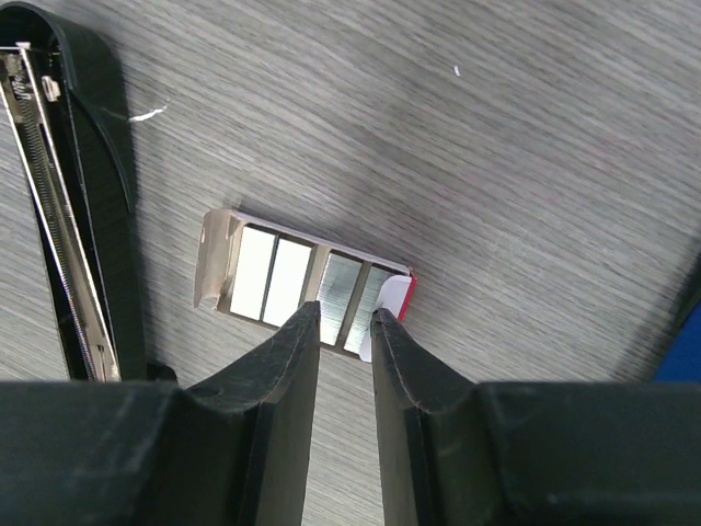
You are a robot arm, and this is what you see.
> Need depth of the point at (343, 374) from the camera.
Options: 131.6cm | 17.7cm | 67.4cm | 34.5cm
17.7cm
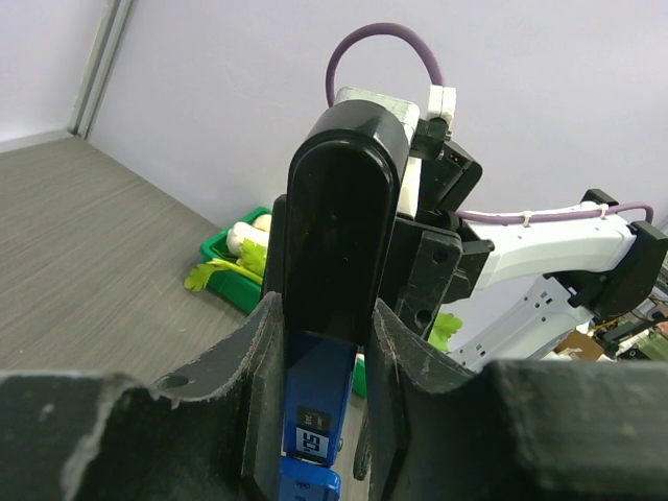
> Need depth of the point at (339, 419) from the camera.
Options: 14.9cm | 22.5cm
14.9cm
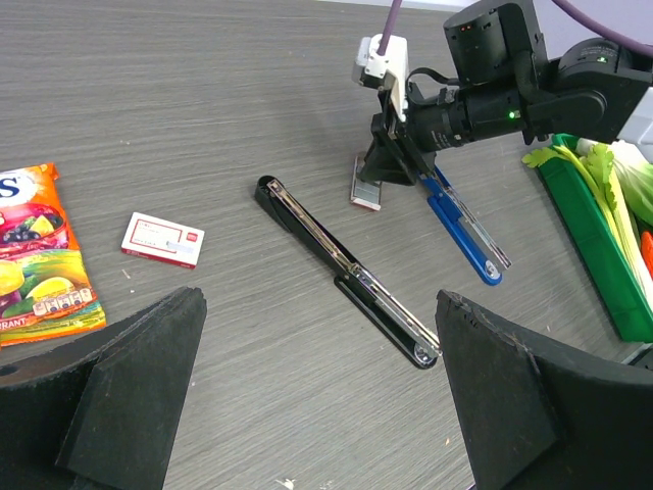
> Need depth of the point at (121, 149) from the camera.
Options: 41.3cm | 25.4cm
41.3cm
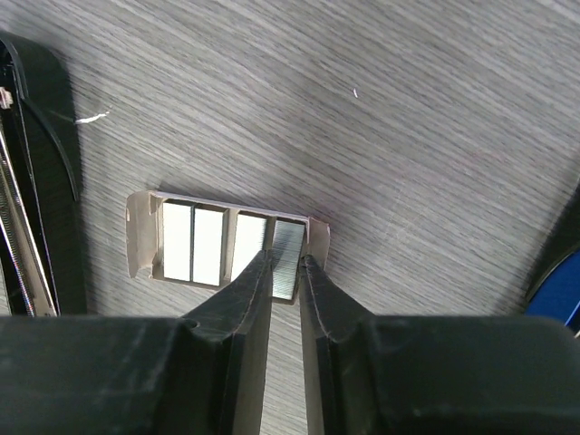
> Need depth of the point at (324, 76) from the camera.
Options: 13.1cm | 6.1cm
13.1cm
